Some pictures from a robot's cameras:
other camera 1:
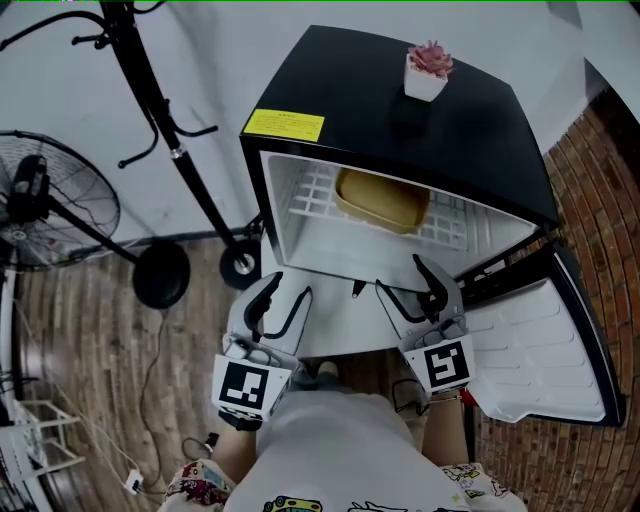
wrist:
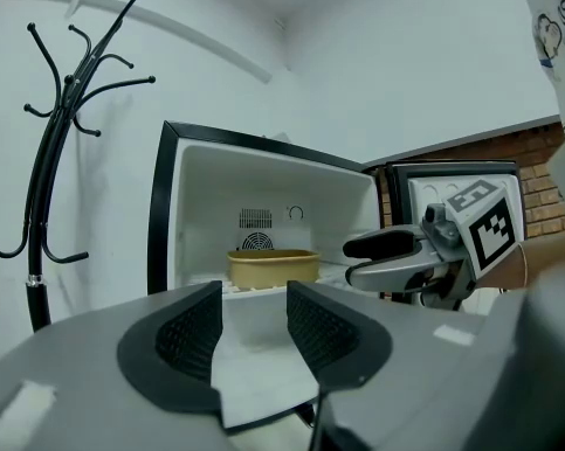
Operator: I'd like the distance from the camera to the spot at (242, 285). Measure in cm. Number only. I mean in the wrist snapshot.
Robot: 26.6
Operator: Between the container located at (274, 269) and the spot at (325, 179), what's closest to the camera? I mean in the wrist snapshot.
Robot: container located at (274, 269)
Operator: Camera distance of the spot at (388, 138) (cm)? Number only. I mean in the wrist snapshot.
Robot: 64.7
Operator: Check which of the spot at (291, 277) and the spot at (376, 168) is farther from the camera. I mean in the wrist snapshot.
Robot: spot at (376, 168)
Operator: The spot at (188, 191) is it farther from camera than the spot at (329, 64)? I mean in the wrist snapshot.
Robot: No
